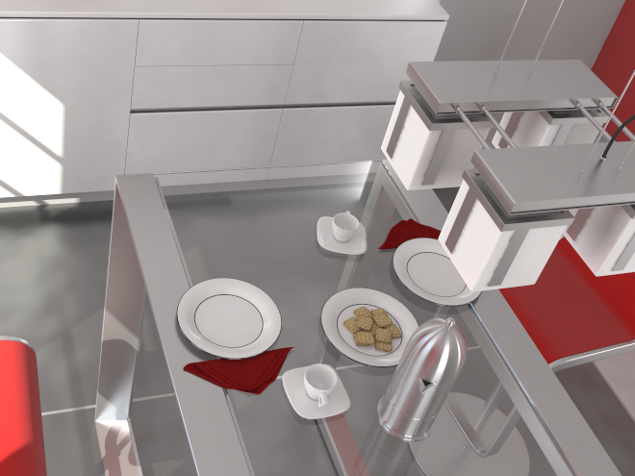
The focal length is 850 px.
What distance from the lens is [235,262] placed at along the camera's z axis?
1875 mm

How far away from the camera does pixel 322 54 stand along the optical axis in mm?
3186

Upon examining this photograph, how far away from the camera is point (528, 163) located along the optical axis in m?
1.07

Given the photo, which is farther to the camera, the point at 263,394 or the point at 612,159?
the point at 263,394

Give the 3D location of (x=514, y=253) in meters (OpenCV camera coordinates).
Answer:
(0.24, 0.02, 1.08)

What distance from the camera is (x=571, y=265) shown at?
2539mm

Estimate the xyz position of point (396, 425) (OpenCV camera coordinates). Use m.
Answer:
(0.15, 0.35, 1.62)

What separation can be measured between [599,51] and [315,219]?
9.55ft

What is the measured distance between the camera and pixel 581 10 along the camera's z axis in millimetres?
4143

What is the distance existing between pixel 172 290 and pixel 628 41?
10.6 ft

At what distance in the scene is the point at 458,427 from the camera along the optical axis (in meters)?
1.68

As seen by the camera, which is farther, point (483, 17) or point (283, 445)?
point (483, 17)

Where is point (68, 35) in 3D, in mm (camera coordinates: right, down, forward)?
(-822, -671, 2760)

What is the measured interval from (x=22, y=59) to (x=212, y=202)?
1.17 m

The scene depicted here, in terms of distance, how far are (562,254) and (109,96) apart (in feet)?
5.31

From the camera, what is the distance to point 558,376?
10.6 feet

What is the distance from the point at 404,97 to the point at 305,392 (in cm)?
68

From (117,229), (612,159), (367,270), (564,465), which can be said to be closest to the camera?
(612,159)

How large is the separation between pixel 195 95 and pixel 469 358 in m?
1.69

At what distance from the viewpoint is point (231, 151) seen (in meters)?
3.37

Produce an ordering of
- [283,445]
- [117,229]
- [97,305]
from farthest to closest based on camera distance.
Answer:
1. [97,305]
2. [117,229]
3. [283,445]

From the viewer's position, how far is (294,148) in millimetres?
3478

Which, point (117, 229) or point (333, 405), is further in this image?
point (117, 229)
